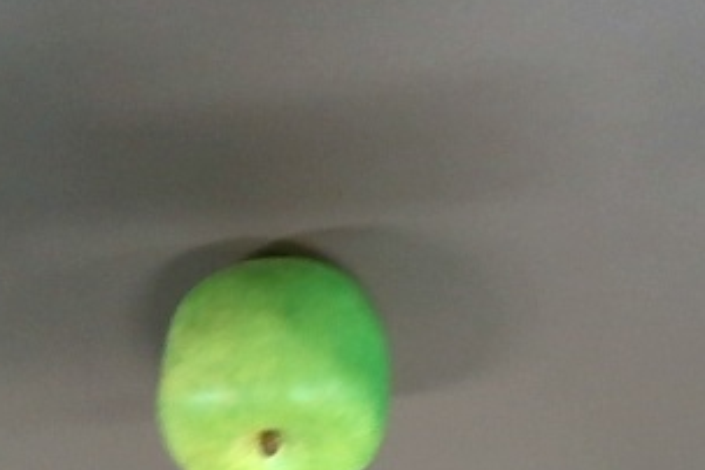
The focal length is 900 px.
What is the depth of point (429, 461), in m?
0.39
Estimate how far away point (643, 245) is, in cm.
31.9
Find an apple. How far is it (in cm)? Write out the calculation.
Pixel: (275, 345)
Opposite edges: (161, 375), (387, 375)
Span in pixels = 387 − 161 = 226 px
Physical span ≈ 7.2 cm
Distance = focal length × physical span ÷ span in pixels = 900 × 7.2 ÷ 226 = 28.7 cm
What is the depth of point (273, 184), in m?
0.31
